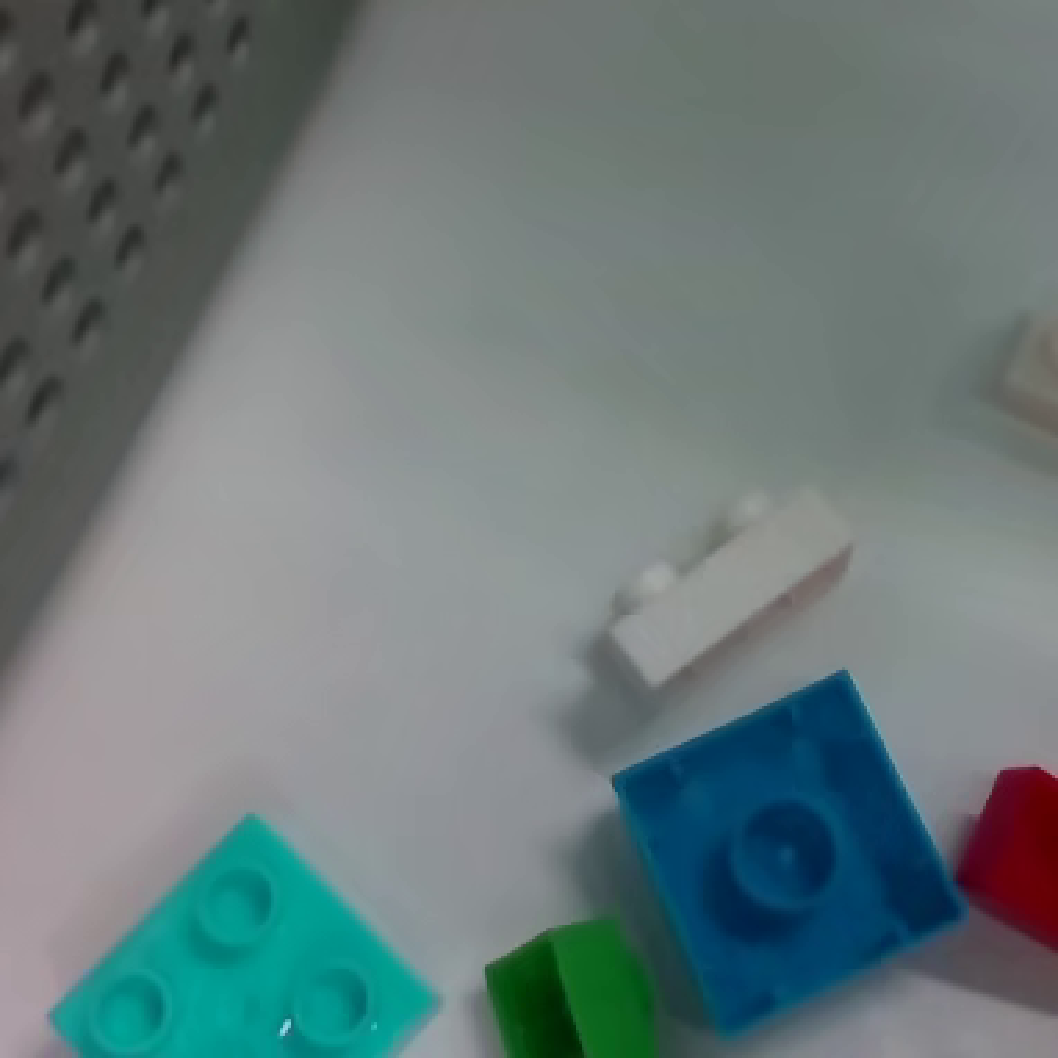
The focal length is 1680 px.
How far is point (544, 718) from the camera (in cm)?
21.4
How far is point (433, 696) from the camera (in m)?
0.21
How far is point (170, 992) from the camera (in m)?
0.19
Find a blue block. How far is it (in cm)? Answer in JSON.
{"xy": [787, 848], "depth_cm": 20.1}
